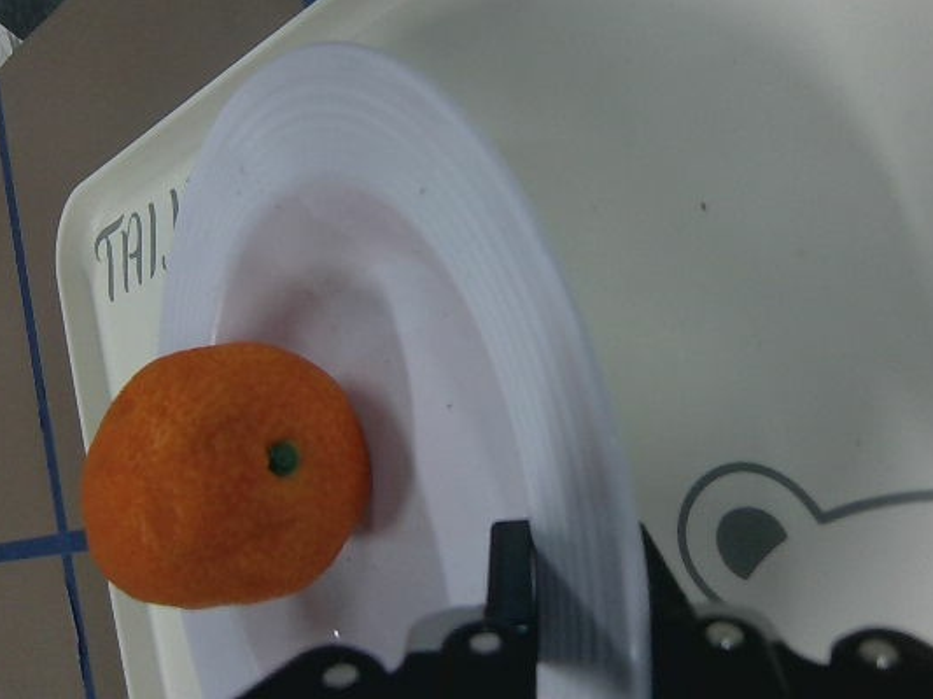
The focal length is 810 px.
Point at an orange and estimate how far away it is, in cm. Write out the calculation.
Pixel: (226, 475)
Endpoints: (210, 347), (239, 603)
Size in pixels = sqrt((239 - 210)**2 + (603 - 347)**2) = 258 px
Real size ~ 6.3 cm
Depth = focal length * real size / size in pixels = 810 * 6.3 / 258 = 19.8 cm
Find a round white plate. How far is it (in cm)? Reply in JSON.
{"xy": [356, 233], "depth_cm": 20.1}
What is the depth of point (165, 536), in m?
0.18
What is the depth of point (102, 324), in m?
0.35
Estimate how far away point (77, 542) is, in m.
0.38
